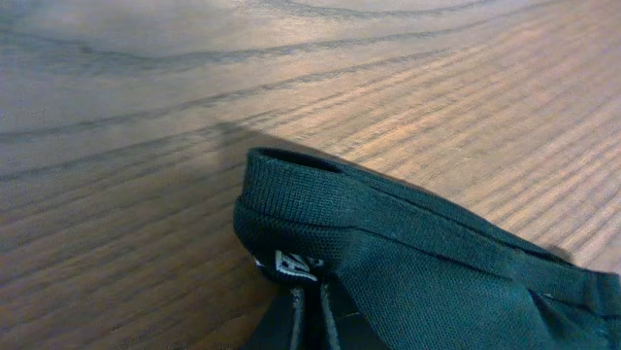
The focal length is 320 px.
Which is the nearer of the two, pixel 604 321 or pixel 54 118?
pixel 54 118

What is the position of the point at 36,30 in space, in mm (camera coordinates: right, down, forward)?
(-93, -48, 104)

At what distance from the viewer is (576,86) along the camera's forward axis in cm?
17.9

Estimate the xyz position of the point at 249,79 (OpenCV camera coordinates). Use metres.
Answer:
(-0.024, -0.037, 0.121)

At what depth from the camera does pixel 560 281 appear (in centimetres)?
13.1

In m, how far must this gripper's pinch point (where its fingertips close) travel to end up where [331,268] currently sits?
0.010

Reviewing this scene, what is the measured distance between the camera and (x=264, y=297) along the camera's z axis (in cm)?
9.9

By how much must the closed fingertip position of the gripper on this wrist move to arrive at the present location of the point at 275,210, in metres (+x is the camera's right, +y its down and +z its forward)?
(-0.011, -0.023, 0.002)

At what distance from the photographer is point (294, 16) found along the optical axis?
0.448ft

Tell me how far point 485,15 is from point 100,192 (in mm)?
203

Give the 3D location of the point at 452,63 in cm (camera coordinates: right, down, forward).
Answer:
(6.9, -5.5, 15.5)

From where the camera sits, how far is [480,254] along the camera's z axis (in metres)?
0.123

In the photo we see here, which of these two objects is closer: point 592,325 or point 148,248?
point 148,248

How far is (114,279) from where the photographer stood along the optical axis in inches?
3.51

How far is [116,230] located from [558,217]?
7.04 inches

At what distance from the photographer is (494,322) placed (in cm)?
11.8

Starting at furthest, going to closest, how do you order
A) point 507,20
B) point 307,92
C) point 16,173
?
point 507,20 > point 307,92 > point 16,173

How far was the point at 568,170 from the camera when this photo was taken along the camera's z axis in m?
0.155

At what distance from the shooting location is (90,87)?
104mm

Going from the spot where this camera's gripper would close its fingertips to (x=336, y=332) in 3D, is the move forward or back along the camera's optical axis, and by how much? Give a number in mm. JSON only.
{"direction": "back", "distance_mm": 36}

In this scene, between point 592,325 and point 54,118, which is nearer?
point 54,118

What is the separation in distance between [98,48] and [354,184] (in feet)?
0.331

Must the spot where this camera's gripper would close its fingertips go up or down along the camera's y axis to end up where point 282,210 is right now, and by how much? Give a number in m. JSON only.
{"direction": "up", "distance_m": 0.023}

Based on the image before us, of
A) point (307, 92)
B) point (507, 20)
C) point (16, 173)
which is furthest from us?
point (507, 20)

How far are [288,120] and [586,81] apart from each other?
7.24 inches

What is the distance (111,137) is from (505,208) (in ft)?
0.509

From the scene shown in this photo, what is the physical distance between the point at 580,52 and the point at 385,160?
0.164m
